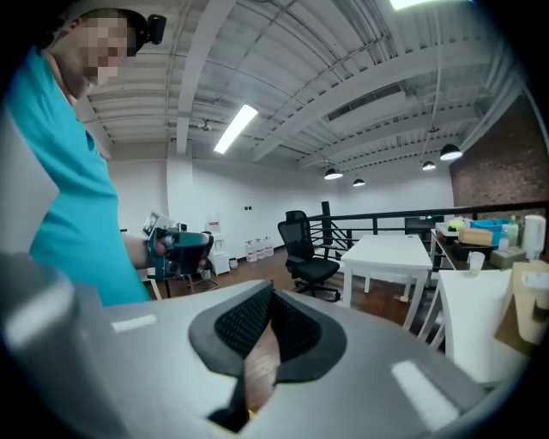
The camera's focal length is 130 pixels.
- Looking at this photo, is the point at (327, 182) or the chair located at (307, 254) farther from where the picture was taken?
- The point at (327, 182), I'd say.
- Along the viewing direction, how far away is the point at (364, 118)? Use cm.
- Depth: 226.8 centimeters.
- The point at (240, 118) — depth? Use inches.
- 68.4 inches or so.
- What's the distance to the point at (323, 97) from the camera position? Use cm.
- I'd estimate 188.1 centimeters.
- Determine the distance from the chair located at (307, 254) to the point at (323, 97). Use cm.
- Around 280.7 centimeters, point to point.
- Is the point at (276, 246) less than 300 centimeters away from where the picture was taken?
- no
